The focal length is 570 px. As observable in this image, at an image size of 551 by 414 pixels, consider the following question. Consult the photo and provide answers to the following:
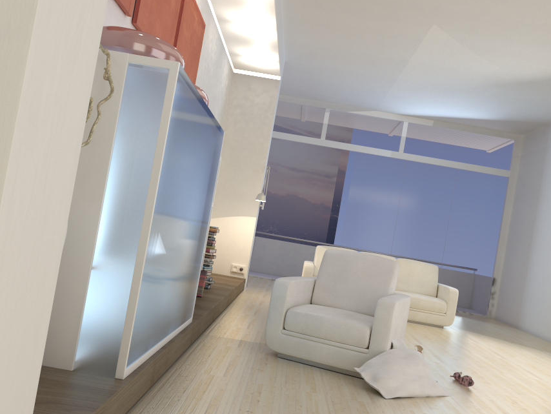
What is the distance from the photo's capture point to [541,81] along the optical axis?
25.8 ft

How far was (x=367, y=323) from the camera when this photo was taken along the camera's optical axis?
404 centimetres

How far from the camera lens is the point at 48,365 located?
2.46m

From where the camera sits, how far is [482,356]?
5912 mm

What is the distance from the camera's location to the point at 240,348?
428 centimetres

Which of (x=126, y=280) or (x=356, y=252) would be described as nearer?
(x=126, y=280)

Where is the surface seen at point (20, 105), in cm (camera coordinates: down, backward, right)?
(-20, -117, -52)

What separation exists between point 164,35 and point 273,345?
2.54 metres

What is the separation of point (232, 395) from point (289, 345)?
1143 millimetres

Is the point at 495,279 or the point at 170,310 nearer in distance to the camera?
the point at 170,310

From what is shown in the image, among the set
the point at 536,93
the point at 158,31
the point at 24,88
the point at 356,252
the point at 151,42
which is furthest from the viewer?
the point at 536,93

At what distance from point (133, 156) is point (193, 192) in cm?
87

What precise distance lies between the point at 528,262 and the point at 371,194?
3.07 m

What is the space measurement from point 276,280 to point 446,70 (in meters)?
5.19

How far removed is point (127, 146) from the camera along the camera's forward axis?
251 centimetres

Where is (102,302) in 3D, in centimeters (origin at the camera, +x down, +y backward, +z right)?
(41, -248, -75)

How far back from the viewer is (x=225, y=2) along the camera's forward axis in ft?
20.3

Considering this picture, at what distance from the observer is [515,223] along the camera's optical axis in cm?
1066

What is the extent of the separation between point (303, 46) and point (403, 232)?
177 inches

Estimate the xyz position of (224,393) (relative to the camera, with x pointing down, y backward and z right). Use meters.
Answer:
(1.00, -3.07, -0.27)

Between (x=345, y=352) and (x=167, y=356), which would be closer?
(x=167, y=356)

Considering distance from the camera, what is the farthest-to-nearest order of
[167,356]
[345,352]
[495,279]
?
[495,279] > [345,352] > [167,356]

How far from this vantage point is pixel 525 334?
8.94 metres
